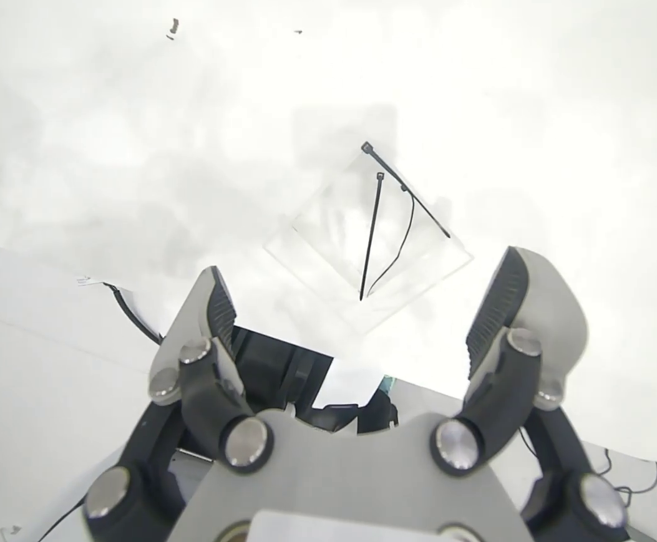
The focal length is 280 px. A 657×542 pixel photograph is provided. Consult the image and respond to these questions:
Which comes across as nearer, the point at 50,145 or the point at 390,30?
the point at 390,30

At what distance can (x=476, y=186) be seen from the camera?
0.568 ft

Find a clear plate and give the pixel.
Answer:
[321, 255]

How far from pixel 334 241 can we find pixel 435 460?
0.167m

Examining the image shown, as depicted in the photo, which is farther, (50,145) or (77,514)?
(77,514)

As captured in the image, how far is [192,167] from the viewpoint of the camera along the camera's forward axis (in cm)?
20.7

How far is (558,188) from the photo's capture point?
163mm

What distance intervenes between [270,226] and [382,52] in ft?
0.453

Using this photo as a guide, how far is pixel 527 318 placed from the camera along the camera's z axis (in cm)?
7.2

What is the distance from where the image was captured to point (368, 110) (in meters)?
0.165

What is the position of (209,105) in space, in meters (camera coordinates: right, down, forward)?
(-0.078, -0.111, 0.184)

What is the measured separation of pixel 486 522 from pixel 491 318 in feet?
0.157

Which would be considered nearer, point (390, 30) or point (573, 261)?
point (390, 30)

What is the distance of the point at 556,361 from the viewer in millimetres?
69

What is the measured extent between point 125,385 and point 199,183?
156.3 centimetres

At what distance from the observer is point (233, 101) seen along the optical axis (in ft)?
0.589

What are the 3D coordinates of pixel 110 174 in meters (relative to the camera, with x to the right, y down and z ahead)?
(-0.162, -0.074, 0.222)

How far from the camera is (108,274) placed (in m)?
0.266
